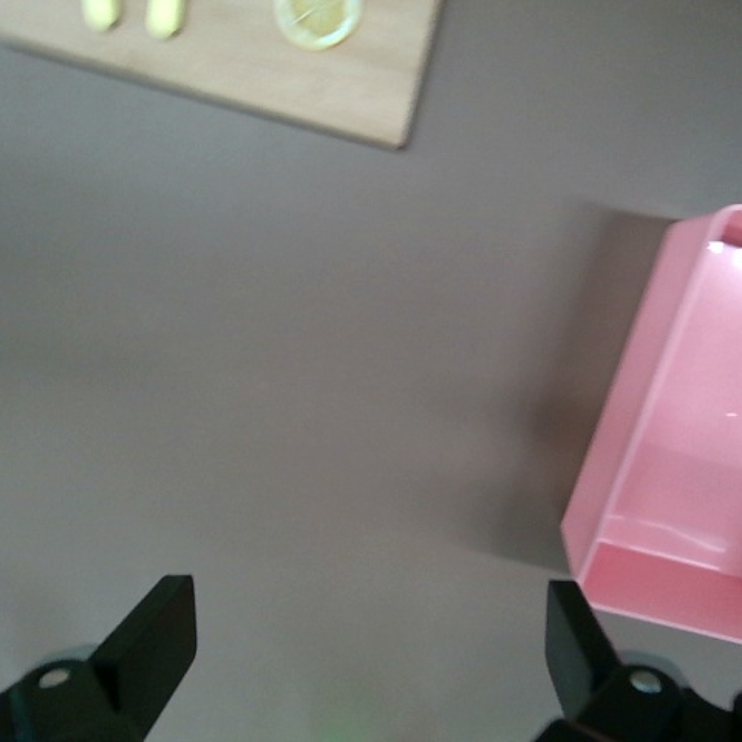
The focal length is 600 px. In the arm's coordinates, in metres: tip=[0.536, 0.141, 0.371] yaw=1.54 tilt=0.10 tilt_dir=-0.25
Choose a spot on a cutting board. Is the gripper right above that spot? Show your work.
Cutting board: at (356, 88)
Where the gripper would land: (409, 349)
Gap right in the image ~ -0.039 m
Gap up in the image ~ 0.211 m
Image right, in the arm's axes = (cos(yaw), sin(yaw)) = (cos(1.54), sin(1.54)) = (0.031, 1.000)
Image up, in the arm's axes = (-sin(yaw), cos(yaw)) = (-1.000, 0.031)
Move = gap right * image right + gap up * image up = -0.039 * (0.031, 1.000) + 0.211 * (-1.000, 0.031) = (-0.212, -0.032) m
New position = tip + move = (0.536, 0.141) + (-0.212, -0.032) = (0.324, 0.109) m
Length of the move = sqrt((-0.212)**2 + (-0.032)**2) = 0.214 m
Lined up (within 0.02 m)? 0.214 >= 0.02, so no
